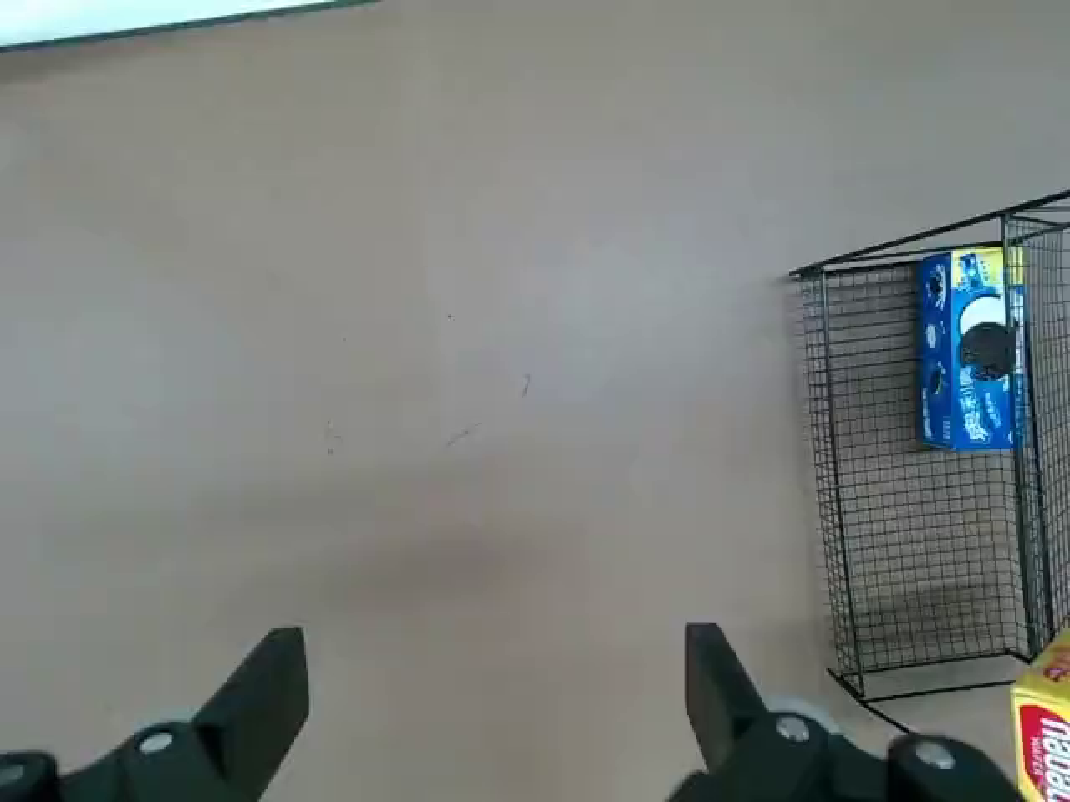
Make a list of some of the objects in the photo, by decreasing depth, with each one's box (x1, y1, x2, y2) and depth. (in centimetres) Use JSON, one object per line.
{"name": "black wire basket", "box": [792, 192, 1070, 702], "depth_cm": 62.3}
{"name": "blue cookie box", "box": [918, 247, 1013, 451], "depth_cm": 54.6}

